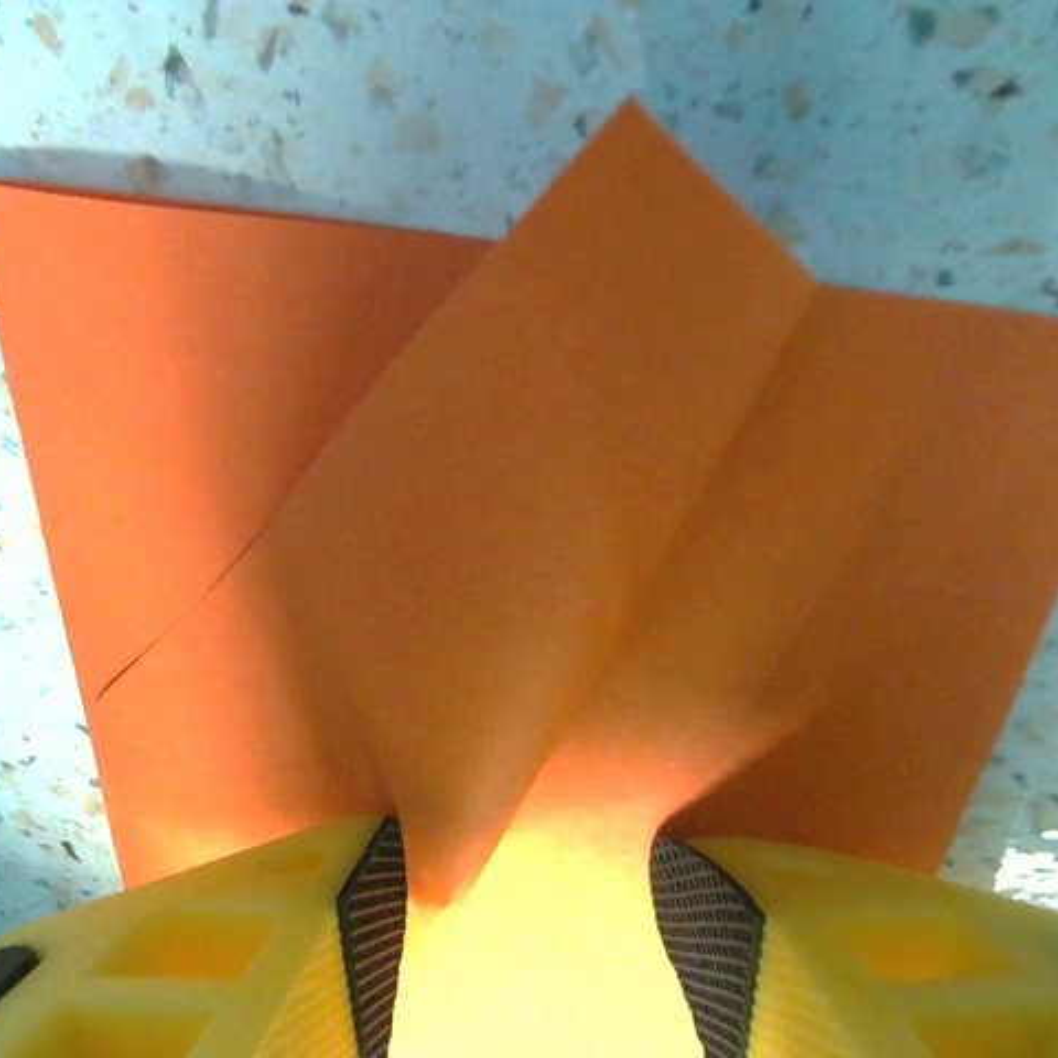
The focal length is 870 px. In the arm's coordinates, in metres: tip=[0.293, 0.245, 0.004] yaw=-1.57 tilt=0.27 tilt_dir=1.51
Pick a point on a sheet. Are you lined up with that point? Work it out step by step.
Sheet: pixel (558, 505)
Going straight down, the gripper lands at: (549, 858)
Error right in the image ≈ 0.002 m
Error up in the image ≈ 0.042 m
Image right, in the arm's axes = (cos(yaw), sin(yaw)) = (cos(-1.57), sin(-1.57)) = (0.001, -1.000)
Image up, in the arm's axes = (-sin(yaw), cos(yaw)) = (1.000, 0.001)
Move = error right × image right + error up × image up = 0.002 × (0.001, -1.000) + 0.042 × (1.000, 0.001) = (0.042, -0.002) m
Goal = tip + move = (0.293, 0.245) + (0.042, -0.002) = (0.335, 0.243) m
Length of the move = √(0.042² + (-0.002)²) = 0.042 m
Lined up (within 0.02 m)? 0.042 ≥ 0.02, so no
